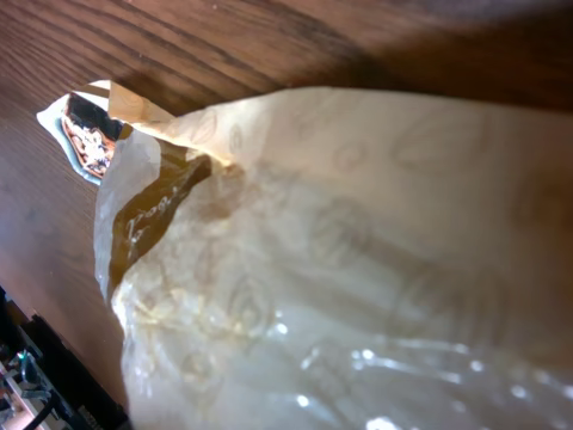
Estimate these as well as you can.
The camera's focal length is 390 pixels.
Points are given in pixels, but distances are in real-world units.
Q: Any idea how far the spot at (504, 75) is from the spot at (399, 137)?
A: 0.7 in
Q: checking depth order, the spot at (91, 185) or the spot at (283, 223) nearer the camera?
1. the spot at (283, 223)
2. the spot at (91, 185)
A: 1
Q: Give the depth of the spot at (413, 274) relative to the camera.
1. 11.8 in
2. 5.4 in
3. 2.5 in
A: 3
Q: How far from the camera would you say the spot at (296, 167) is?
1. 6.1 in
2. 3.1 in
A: 2
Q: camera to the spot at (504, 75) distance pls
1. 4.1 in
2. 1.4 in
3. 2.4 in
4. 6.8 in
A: 3
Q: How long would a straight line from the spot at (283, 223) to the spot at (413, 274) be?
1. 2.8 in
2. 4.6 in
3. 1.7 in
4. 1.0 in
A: 4
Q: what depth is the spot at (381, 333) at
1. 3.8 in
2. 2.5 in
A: 2
